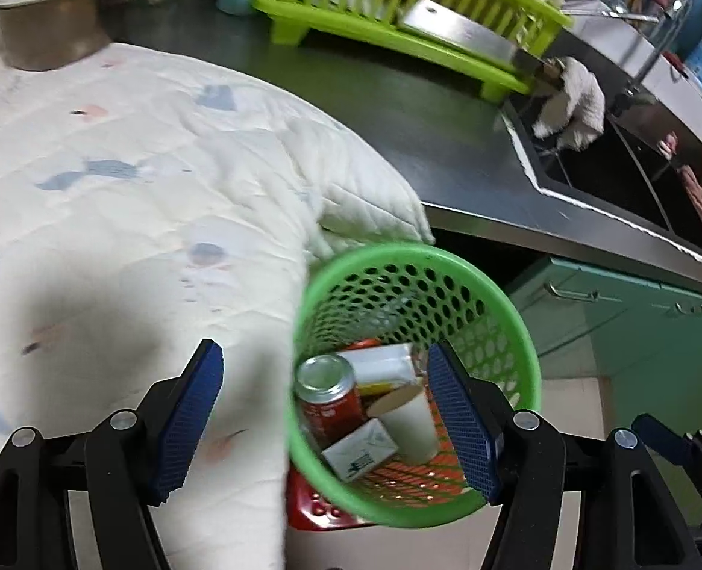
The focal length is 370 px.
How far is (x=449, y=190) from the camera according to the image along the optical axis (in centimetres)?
34.3

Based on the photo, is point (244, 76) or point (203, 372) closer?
point (203, 372)

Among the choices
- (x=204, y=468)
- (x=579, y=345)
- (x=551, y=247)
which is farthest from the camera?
(x=579, y=345)

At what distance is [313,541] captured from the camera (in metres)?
0.793

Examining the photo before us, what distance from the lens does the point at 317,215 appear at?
0.986ft

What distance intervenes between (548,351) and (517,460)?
2.744ft

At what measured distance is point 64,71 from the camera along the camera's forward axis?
0.860ft

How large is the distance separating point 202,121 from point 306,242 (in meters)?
0.143

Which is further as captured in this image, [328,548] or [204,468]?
[328,548]

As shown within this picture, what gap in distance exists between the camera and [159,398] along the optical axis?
0.273ft

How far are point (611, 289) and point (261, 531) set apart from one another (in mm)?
585

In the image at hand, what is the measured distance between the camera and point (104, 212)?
8.54 inches

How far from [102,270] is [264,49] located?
329mm

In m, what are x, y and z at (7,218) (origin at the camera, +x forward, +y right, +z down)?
(0.186, -0.258, -0.042)

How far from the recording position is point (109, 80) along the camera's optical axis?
0.272 metres

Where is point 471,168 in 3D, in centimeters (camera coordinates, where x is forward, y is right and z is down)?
(37.1, 13.1, -12.3)

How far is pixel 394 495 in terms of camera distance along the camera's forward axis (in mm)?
316

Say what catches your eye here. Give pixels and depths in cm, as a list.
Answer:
- green basket (503, 343): 38.2 cm
- quilted cloth (111, 193): 22.4 cm
